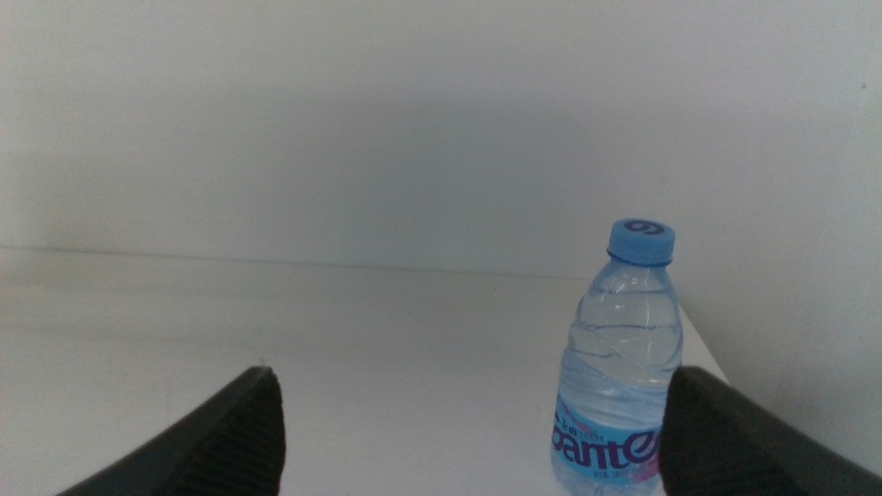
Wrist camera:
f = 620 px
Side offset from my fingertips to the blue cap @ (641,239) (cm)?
9.2 centimetres right
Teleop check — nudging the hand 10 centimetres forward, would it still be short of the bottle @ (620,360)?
Yes
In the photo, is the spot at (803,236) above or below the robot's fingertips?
Above
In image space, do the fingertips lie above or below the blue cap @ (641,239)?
Below
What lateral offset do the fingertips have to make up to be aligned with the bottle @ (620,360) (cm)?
8.7 centimetres right
